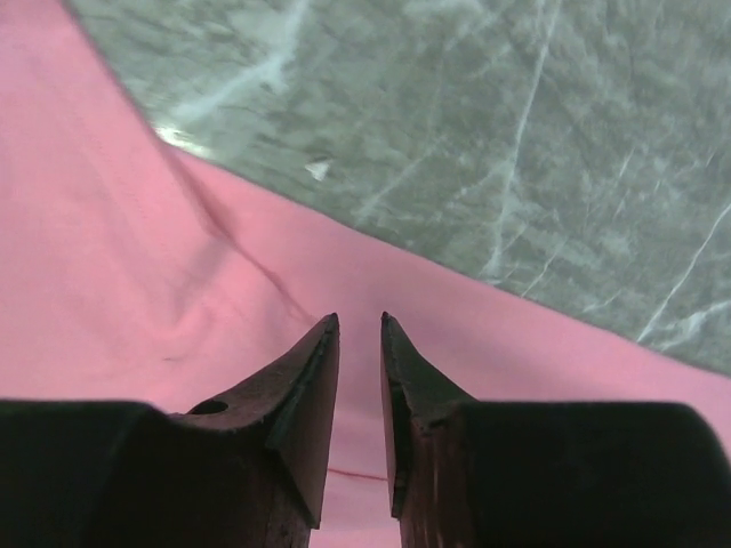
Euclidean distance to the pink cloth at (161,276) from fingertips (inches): 3.0
